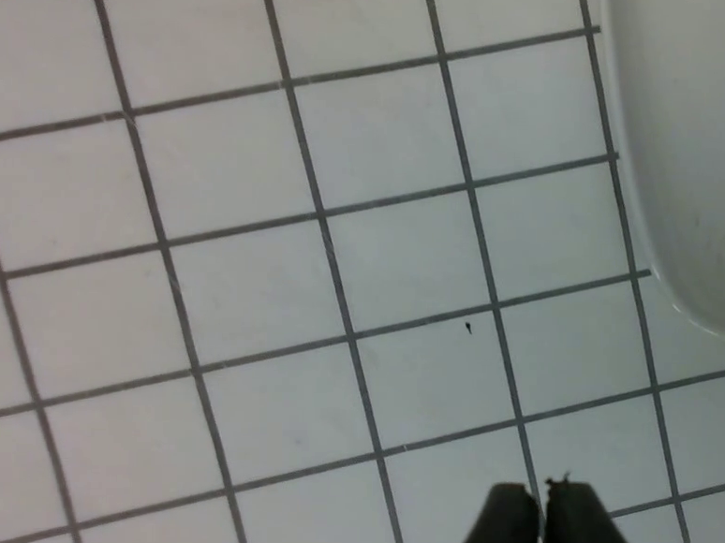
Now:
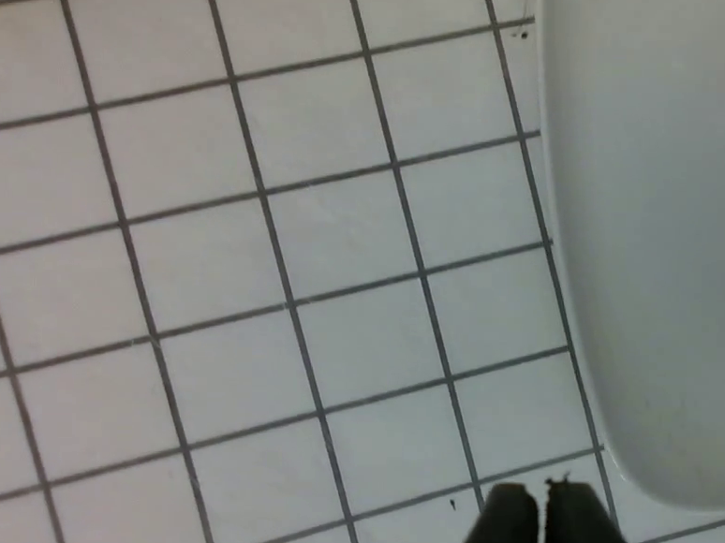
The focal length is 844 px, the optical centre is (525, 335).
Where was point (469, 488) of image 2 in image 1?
[489, 312]
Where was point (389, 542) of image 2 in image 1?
[396, 364]
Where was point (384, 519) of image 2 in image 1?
[391, 338]
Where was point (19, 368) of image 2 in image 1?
out of view
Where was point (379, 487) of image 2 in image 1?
[387, 302]
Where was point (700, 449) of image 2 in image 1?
out of view
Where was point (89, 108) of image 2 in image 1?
out of view
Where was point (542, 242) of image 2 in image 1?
[584, 28]
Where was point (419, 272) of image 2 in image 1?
[439, 54]
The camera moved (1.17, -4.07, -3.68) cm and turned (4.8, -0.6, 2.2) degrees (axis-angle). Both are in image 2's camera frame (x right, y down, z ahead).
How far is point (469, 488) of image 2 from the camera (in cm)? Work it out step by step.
Match in image 1: (489, 312)
Lens distortion: small
Corrected for the turn = (489, 312) rotated by (-4.8, 0.6, -2.2) degrees = (498, 384)
Disparity in y = 384 - 488 = -104 px
Pixels from centre = 384 - 335 = 49 px
Depth = (focal length * move down - pixels from centre * move ahead) / disparity = (844 * (-4.07) - 49 * (-3.68)) / (-104) = (-3435.08 - (-180.32)) / (-104) = -3254.76 / (-104) = 31.3 cm
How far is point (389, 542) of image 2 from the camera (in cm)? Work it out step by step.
Match in image 1: (396, 364)
Lens distortion: small
Corrected for the turn = (396, 364) rotated by (-4.8, 0.6, -2.2) degrees = (407, 440)
Disparity in y = 440 - 542 = -102 px
Pixels from centre = 440 - 335 = 105 px
Depth = (focal length * move down - pixels from centre * move ahead) / disparity = (844 * (-4.07) - 105 * (-3.68)) / (-102) = (-3435.08 - (-386.4)) / (-102) = -3048.68 / (-102) = 29.9 cm
